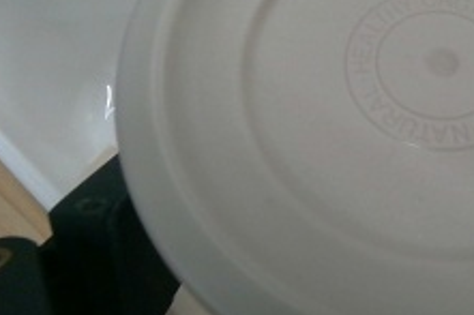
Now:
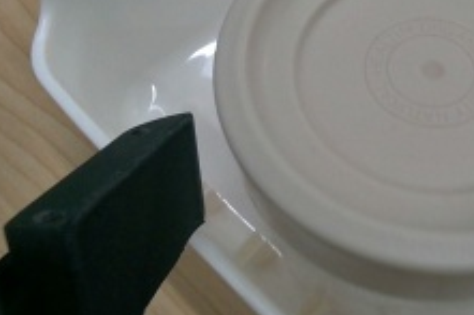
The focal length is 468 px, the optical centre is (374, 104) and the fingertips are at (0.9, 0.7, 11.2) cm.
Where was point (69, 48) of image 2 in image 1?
out of view
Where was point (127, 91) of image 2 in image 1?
[76, 94]
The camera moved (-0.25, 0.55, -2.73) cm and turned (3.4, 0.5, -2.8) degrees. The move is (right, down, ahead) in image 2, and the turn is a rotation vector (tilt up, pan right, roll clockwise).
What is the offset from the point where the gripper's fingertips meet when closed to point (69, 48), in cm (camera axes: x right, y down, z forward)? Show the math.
In image 1: out of view, so can't triangulate
Depth ≈ 14.1 cm
Right of the camera = (x - centre x) · depth / focal length = (69 - 374) · 14.1 / 468 = -9.2 cm
Down from the camera = (y - centre y) · depth / focal length = (48 - 104) · 14.1 / 468 = -1.7 cm
Offset = (right, down, depth) - fingertips = (-9.2, -1.7, 14.1) - (0.9, 0.7, 11.2) = (-10.1, -2.4, 2.9) cm
Between the fingers? no
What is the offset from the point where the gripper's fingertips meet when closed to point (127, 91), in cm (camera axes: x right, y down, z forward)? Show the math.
In image 1: (76, 94)
Lens distortion: small
Without the rotation = (76, 94) rotated by (-3.4, -0.5, 2.8) degrees = (71, 107)
Shift in x = 71 - 127 = -56 px
Pixels from centre = 71 - 374 = -303 px
Depth = (focal length · move right - pixels from centre · move ahead) / shift = (468 · (-0.25) - (-303) · (-2.73)) / (-56) = (-117 - 827.19) / (-56) = -944.19 / (-56) = 16.9 cm
Right of the camera = (x - centre x) · depth / focal length = (127 - 374) · 16.9 / 468 = -8.9 cm
Down from the camera = (y - centre y) · depth / focal length = (91 - 104) · 16.9 / 468 = -0.5 cm
Offset = (right, down, depth) - fingertips = (-8.9, -0.5, 16.9) - (0.9, 0.7, 11.2) = (-9.8, -1.2, 5.7) cm
Between the fingers? no
